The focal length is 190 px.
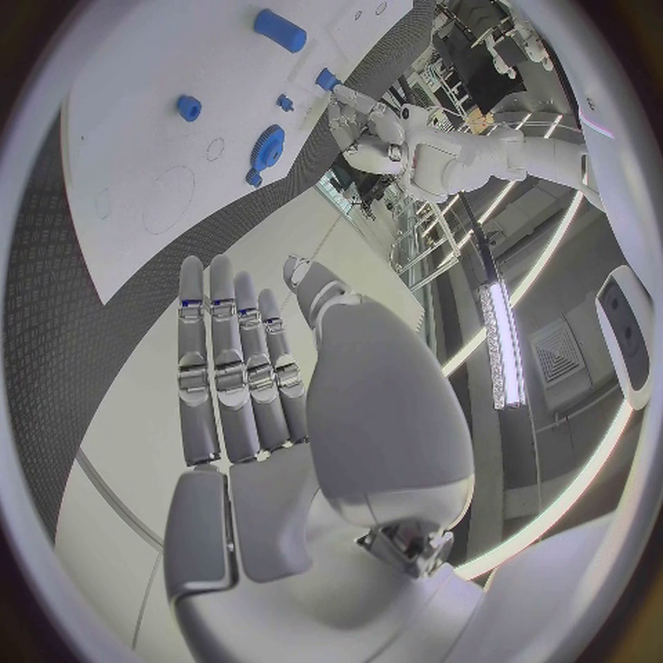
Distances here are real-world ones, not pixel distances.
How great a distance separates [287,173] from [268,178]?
0.093m

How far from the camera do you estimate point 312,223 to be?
1386mm

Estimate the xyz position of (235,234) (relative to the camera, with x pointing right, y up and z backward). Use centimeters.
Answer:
(-20.3, 17.9, -37.3)

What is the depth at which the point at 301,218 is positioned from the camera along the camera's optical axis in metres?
1.347

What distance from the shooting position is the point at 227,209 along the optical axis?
262 mm

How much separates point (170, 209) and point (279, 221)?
127.3 centimetres

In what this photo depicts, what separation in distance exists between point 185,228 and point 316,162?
47.3 cm

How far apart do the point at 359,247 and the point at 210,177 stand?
1506 mm

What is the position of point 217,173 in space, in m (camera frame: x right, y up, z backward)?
(-0.129, 0.153, -0.171)

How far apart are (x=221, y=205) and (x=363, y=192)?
1.991m

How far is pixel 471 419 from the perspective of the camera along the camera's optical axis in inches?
73.20

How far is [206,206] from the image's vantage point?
201 millimetres

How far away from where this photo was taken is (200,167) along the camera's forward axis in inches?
5.51

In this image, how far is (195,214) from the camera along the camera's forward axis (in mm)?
189

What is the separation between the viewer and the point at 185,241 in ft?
0.686

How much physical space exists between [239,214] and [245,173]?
0.107m

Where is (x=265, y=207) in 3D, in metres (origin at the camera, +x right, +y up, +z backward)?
(-0.153, 0.258, -0.428)

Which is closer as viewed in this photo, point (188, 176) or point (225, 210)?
point (188, 176)

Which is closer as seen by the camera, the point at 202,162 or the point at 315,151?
the point at 202,162

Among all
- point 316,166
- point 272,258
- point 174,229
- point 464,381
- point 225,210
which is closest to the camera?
point 174,229

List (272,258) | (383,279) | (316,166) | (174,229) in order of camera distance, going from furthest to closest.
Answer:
(383,279) > (272,258) > (316,166) > (174,229)

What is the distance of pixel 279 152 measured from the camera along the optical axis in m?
0.229
